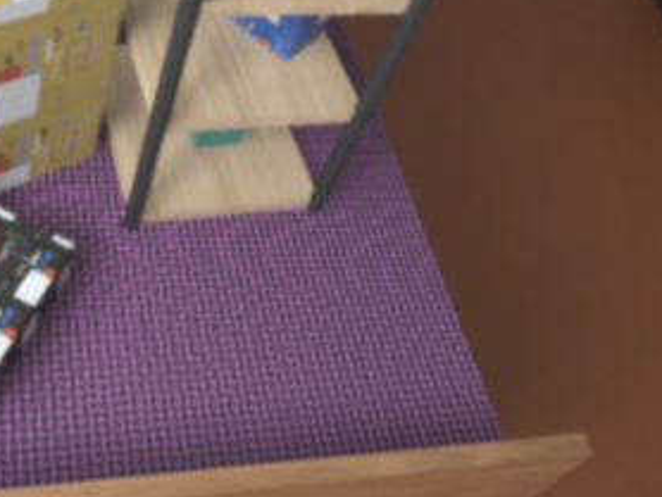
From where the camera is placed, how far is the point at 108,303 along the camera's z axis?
3.163ft

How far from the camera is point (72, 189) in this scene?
3.380 ft

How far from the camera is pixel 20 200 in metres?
0.997

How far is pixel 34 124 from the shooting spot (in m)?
0.938

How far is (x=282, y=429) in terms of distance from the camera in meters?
0.954

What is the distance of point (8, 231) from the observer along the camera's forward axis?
892 mm

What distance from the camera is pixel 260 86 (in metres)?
0.969

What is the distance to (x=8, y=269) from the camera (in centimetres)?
86.9
